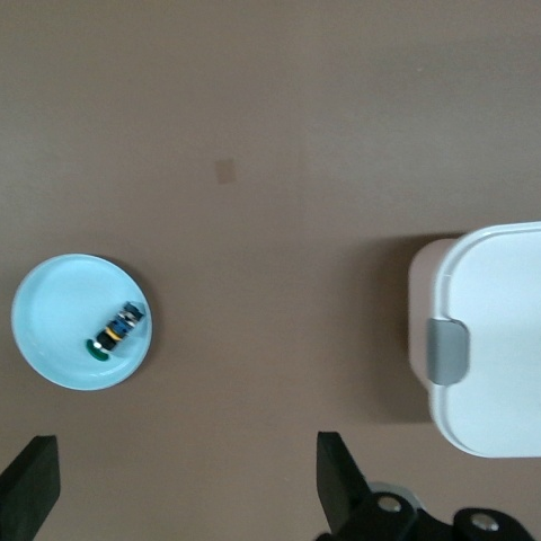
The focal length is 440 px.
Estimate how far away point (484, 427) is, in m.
0.440
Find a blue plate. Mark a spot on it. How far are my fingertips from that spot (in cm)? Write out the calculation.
Where the fingertips would meet: pixel (190, 440), depth ≈ 16.4 cm
Blue plate: pixel (72, 293), depth ≈ 58.7 cm
Ahead = object depth - fingertip depth = 58.7 - 16.4 = 42.3 cm
Right of the fingertips ≈ -18.5 cm
Down from the fingertips ≈ -3.8 cm
Total distance = √(ahead² + right² + down²) = √(42.3² + (-18.5)² + (-3.8)²) = 46.3 cm
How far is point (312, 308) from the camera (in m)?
0.581
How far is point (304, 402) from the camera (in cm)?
60.1
